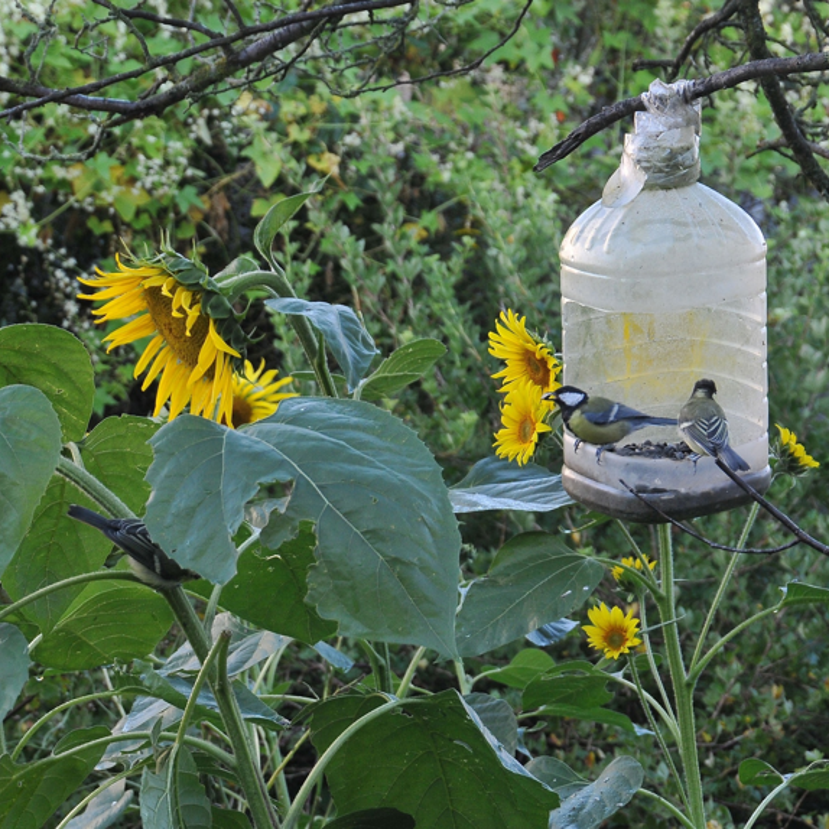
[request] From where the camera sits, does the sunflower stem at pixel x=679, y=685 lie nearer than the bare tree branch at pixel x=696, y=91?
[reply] no
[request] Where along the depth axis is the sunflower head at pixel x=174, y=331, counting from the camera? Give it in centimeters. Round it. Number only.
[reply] 153
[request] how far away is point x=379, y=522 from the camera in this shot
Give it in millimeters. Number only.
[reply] 1265
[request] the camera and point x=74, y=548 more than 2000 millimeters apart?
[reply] no
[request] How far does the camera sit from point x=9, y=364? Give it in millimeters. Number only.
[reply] 1497
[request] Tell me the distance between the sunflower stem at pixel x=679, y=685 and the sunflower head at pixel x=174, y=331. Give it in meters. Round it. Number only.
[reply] 0.54
